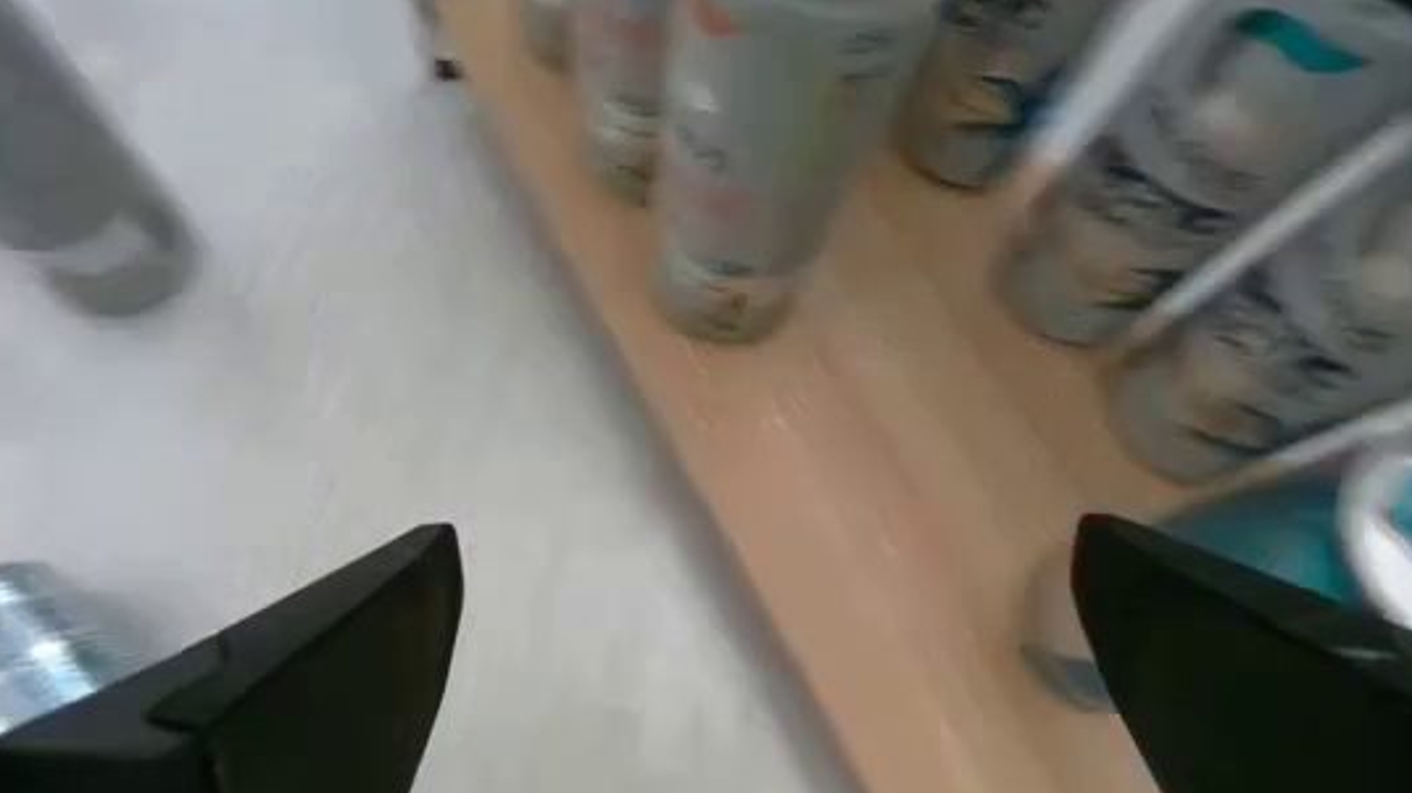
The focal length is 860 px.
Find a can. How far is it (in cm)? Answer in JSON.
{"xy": [1329, 38], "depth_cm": 18.5}
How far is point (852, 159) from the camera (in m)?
0.219
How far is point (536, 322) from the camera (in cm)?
34.8
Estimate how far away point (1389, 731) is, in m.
0.065
